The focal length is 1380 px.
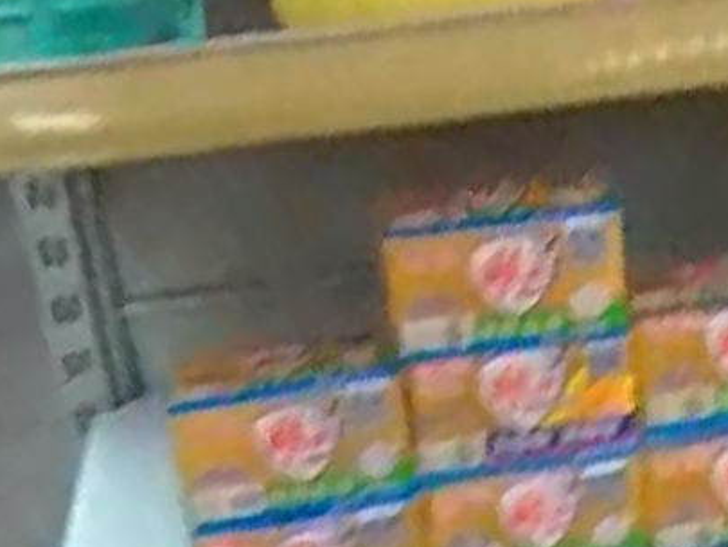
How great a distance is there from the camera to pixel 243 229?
94.7cm

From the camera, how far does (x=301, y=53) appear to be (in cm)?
55.9

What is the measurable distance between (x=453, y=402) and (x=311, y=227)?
34.5 cm

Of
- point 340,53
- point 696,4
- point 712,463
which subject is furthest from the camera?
point 712,463

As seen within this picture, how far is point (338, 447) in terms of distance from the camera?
2.142ft

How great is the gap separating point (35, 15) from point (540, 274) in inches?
9.74

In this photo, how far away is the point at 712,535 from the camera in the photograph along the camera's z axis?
0.685 m

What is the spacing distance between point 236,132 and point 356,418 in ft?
0.495

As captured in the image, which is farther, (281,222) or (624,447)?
(281,222)

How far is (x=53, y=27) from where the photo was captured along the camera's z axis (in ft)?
2.034

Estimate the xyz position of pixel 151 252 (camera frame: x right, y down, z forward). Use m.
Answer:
(-0.139, -0.014, 0.930)

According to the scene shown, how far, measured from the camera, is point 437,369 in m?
0.642

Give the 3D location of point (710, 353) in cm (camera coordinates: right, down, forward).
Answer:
(16.6, 3.8, 65.1)

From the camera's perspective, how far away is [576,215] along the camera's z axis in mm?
620

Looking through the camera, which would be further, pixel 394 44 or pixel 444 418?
pixel 444 418

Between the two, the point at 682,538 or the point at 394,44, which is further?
the point at 682,538

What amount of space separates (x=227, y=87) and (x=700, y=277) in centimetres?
25.7

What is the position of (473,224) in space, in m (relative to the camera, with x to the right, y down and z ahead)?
(0.049, -0.022, 0.622)

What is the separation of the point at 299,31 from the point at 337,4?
0.019m

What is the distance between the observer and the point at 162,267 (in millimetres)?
941

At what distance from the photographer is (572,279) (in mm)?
633

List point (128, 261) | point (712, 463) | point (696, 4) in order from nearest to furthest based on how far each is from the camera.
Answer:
point (696, 4)
point (712, 463)
point (128, 261)

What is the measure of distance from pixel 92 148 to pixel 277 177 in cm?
36.8
